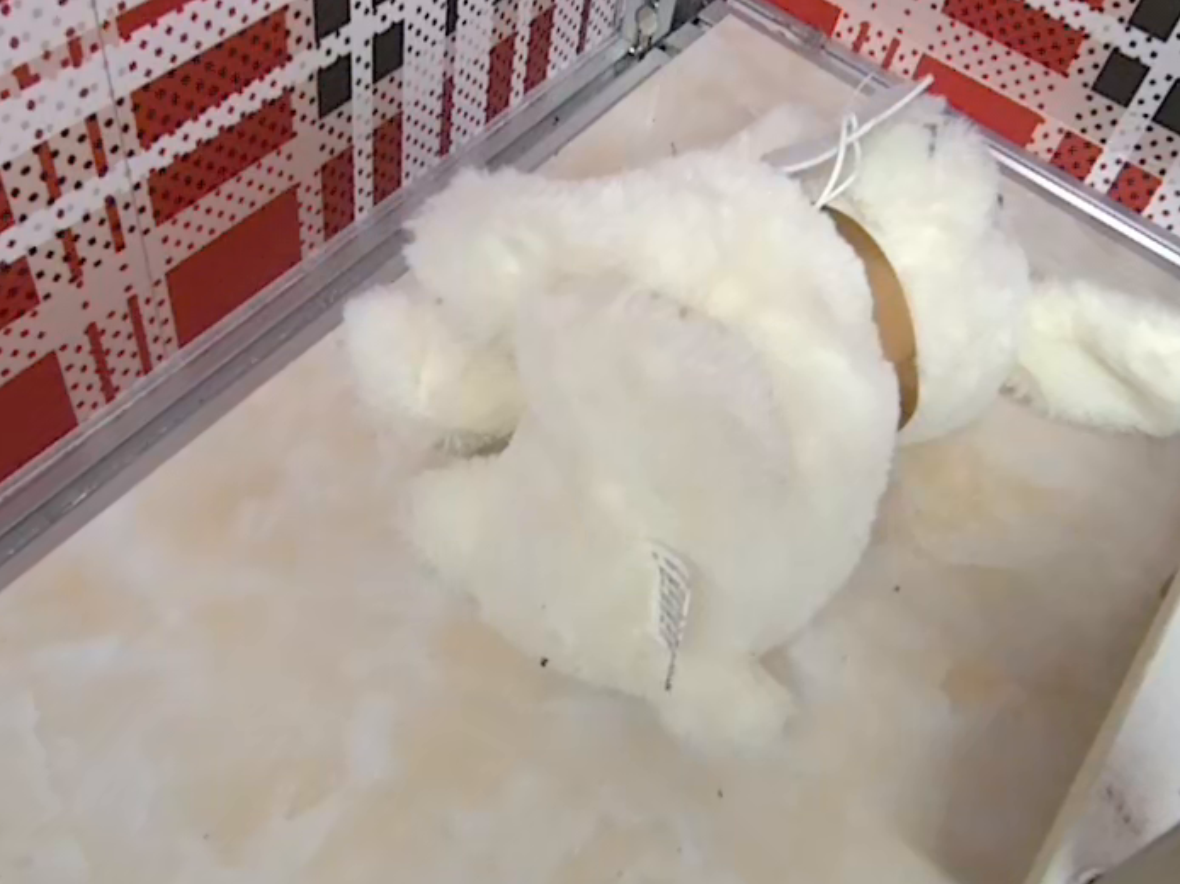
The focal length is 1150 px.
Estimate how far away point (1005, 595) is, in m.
0.395
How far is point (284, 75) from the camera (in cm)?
42.3
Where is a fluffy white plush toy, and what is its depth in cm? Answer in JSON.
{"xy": [655, 351], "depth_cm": 27.9}
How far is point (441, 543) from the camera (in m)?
0.349
